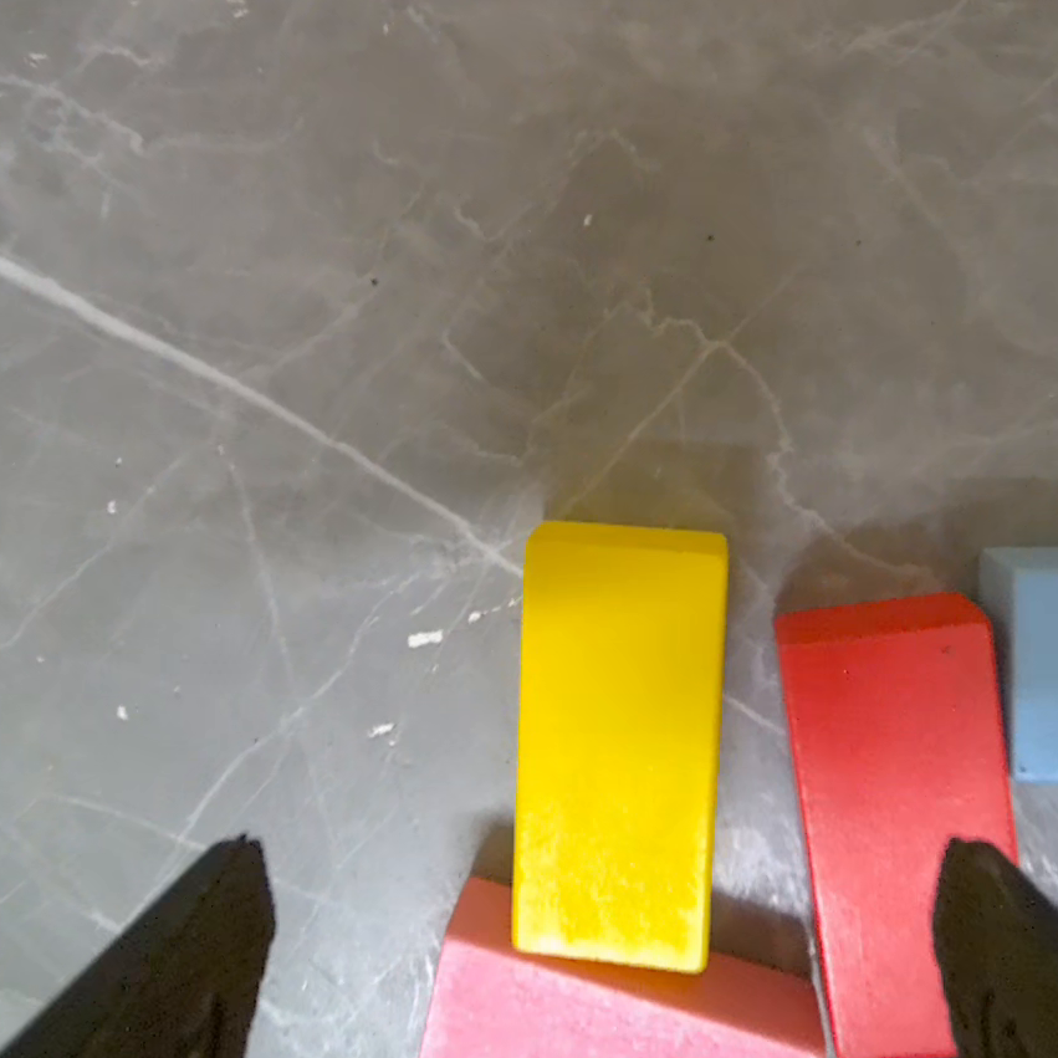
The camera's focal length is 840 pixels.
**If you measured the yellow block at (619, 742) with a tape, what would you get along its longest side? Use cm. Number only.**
6.5

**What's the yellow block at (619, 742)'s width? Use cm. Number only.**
3.1

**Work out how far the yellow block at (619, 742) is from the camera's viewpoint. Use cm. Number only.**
13.0

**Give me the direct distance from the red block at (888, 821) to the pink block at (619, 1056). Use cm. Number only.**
5.6

